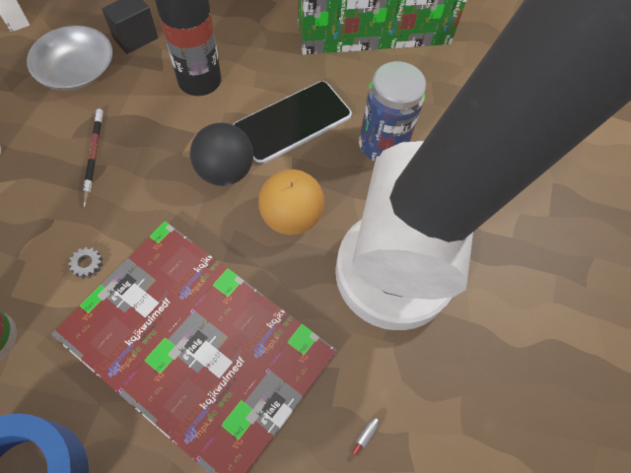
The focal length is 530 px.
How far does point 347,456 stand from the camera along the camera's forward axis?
0.530 m

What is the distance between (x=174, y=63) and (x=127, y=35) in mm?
100

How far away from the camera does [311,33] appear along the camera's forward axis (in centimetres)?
72.4

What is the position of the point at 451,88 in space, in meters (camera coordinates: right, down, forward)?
(0.189, -0.207, 0.743)

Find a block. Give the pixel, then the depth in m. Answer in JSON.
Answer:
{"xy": [130, 24], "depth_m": 0.711}

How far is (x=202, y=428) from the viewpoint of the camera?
0.520m

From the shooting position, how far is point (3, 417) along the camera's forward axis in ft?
1.601

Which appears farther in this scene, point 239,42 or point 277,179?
point 239,42

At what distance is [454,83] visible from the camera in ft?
2.452

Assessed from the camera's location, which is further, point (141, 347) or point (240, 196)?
point (240, 196)

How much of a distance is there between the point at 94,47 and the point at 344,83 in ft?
1.148

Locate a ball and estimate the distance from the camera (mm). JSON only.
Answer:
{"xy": [221, 154], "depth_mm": 598}

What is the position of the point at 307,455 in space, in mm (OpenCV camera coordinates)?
(-8, 218, 529)

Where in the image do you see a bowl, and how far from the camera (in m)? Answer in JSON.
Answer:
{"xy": [70, 58], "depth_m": 0.732}

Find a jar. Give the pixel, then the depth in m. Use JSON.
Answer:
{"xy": [391, 107], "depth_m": 0.585}

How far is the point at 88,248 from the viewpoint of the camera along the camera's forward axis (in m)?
0.610

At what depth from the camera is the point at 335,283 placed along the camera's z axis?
2.000 ft

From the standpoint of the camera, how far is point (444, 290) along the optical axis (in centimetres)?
48.3

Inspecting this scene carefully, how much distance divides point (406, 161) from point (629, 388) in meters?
0.357

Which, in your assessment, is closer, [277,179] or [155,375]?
[155,375]

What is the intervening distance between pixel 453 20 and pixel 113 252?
21.41 inches
